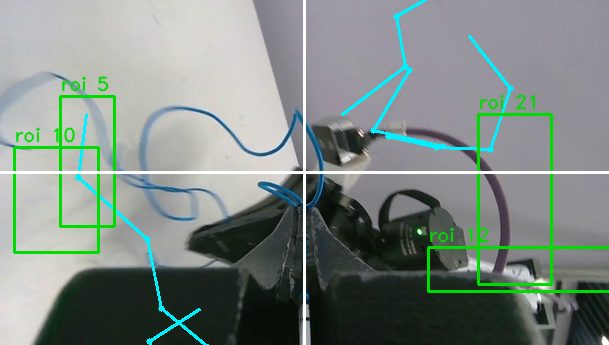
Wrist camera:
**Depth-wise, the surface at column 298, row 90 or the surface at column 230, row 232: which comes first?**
The surface at column 230, row 232.

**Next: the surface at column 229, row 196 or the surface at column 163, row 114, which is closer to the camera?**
The surface at column 163, row 114.

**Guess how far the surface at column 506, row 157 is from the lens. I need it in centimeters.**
~64.1 centimeters.

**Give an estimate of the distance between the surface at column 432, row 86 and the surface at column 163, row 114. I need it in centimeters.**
~49.3 centimeters.

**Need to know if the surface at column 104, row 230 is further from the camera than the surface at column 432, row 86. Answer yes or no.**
No.

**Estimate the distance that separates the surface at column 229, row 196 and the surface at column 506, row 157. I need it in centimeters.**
~56.3 centimeters.

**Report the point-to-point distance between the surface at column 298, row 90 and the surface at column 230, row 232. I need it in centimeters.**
~47.4 centimeters.

